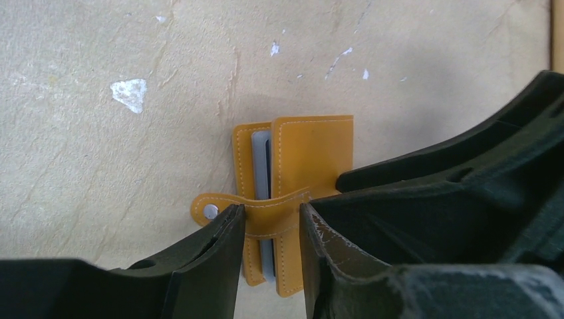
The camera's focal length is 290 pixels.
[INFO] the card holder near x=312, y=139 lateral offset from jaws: right: 0.9 in
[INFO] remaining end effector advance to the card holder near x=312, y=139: 1.6 in
